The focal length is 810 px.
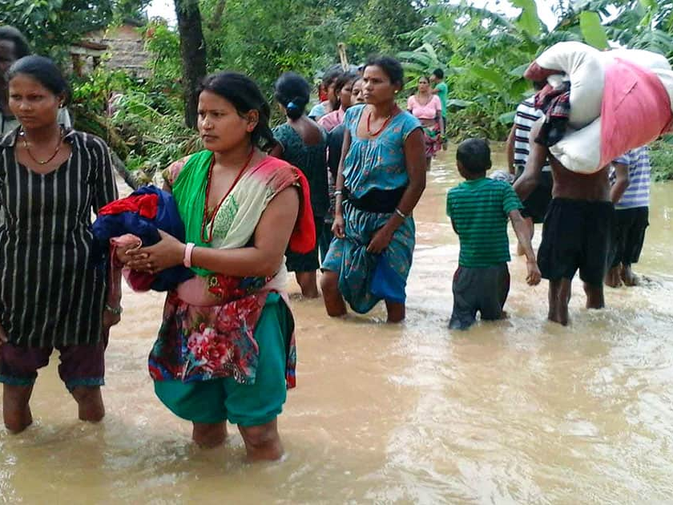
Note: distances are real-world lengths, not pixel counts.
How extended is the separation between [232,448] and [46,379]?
1.35 m

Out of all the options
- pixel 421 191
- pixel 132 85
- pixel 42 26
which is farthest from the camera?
pixel 132 85

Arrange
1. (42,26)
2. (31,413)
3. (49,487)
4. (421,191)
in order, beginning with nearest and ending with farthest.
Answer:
(49,487) → (31,413) → (421,191) → (42,26)

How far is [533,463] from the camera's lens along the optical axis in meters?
3.13

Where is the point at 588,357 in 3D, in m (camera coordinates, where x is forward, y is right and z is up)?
(4.45, 1.38, -0.57)

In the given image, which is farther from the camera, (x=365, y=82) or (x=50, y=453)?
(x=365, y=82)

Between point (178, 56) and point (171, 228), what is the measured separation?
48.2ft

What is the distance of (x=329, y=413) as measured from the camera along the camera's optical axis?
3.66 meters

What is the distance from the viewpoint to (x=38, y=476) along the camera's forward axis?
2998 mm

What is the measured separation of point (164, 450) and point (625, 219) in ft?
13.1

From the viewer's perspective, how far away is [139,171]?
11.7 meters

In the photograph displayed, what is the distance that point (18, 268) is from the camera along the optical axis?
10.0 feet

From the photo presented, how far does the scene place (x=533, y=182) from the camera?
15.8 ft

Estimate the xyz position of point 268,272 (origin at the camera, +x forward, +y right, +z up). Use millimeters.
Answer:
(2799, -234, -71)

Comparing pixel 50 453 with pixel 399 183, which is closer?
pixel 50 453

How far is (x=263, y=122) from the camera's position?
2.86 m

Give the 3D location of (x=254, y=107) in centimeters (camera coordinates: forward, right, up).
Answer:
(280, -28, 50)

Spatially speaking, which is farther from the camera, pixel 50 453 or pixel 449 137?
pixel 449 137

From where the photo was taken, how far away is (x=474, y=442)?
3336mm

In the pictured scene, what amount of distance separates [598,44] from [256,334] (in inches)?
385

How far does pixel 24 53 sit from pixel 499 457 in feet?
9.96

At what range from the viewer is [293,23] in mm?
16330

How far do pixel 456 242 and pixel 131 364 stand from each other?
405 cm
